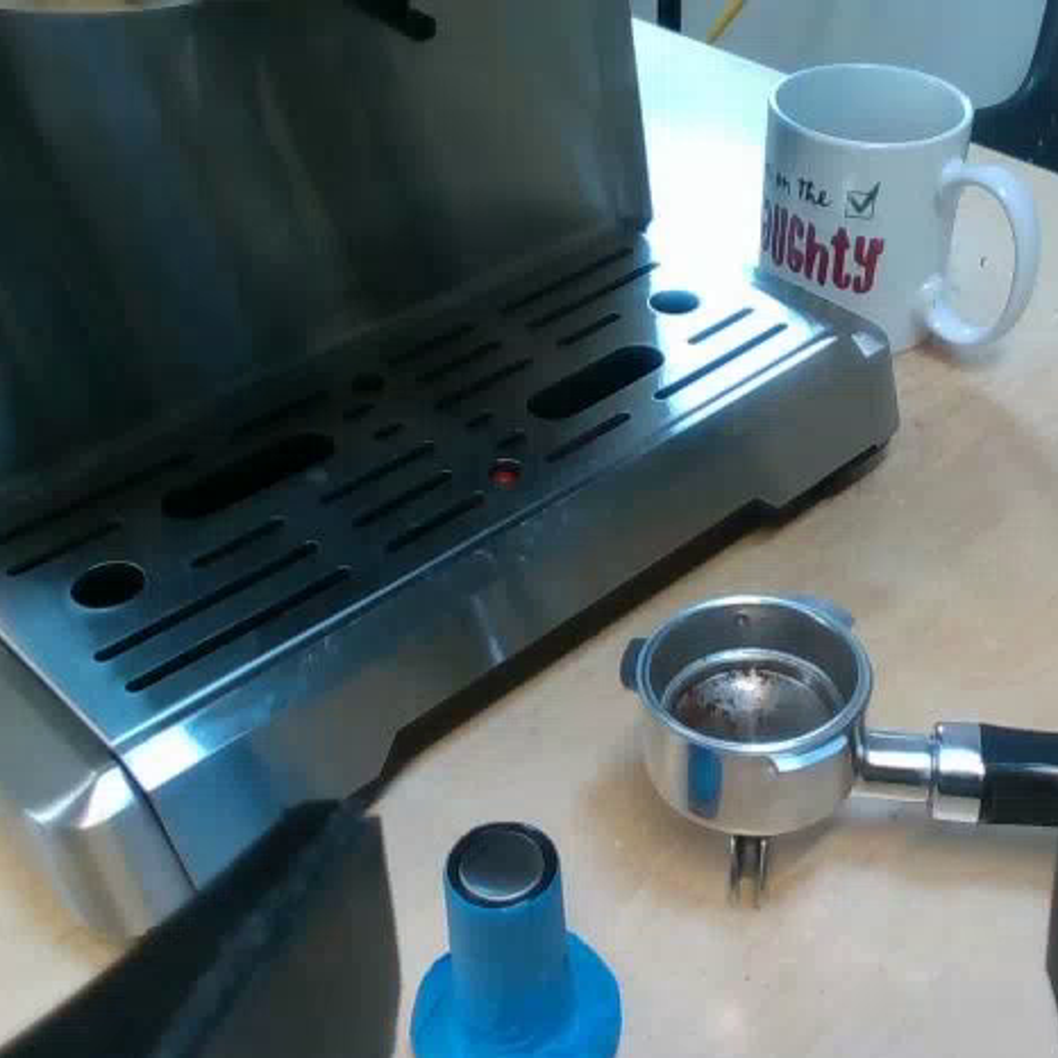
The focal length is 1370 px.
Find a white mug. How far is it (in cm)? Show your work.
Location: (879, 200)
Edges: (893, 346), (909, 70)
Size in the image = sqrt((909 - 893)**2 + (346 - 70)**2) = 276 px
True size ~ 11.4 cm
Distance = focal length * true size / size in the image = 1370 * 11.4 / 276 = 56.6 cm
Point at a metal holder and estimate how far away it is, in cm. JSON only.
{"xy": [752, 709], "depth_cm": 36.1}
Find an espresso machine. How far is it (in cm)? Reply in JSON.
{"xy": [353, 455], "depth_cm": 42.9}
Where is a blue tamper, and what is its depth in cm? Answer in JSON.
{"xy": [511, 966], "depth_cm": 30.0}
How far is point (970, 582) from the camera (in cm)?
47.8
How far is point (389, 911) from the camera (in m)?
0.119
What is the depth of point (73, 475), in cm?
41.7
